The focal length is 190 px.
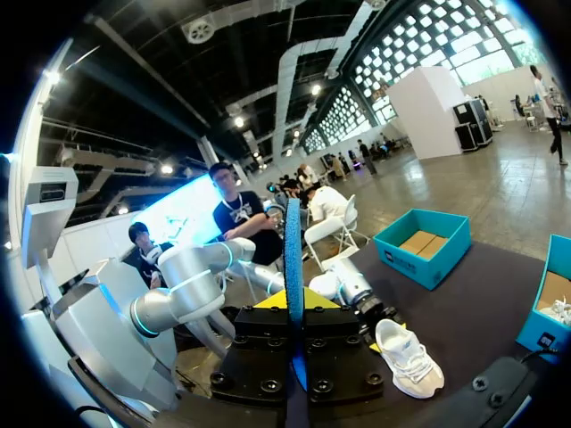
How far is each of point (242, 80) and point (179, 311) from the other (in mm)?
5573

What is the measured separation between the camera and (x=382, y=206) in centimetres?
361.2

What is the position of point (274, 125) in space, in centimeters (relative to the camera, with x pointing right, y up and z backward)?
(-94.6, 373.4, -676.4)

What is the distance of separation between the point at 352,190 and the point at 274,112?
13.280 ft

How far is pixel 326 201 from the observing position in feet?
7.57

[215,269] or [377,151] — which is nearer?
[215,269]

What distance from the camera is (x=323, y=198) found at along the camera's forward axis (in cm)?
233.0

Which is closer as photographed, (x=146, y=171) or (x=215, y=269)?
(x=215, y=269)

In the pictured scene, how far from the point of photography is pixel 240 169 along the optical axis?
6.89 meters

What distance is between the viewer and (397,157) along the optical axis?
21.076 ft

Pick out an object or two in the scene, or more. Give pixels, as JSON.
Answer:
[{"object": "flat dark insole", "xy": [293, 250]}]

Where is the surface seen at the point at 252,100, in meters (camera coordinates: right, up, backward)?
(-1.436, 3.779, -4.982)

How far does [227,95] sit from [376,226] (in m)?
5.15

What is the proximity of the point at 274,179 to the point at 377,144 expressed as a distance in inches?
178.34

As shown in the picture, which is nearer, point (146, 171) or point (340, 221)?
point (340, 221)

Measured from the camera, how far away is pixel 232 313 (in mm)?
2336

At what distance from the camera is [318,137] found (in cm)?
711.8

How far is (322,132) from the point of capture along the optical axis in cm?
715.3
